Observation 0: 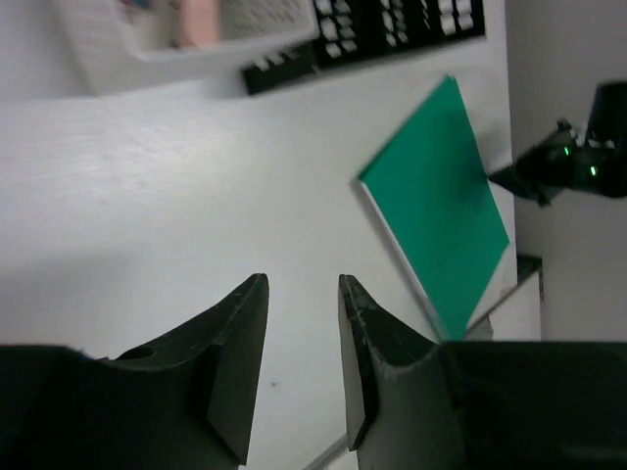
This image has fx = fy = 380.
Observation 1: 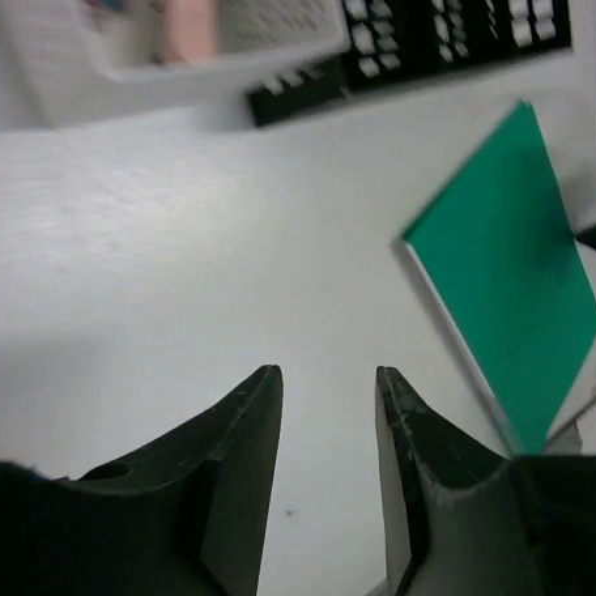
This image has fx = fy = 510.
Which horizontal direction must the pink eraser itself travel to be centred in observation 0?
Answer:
right
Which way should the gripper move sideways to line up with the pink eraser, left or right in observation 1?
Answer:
left
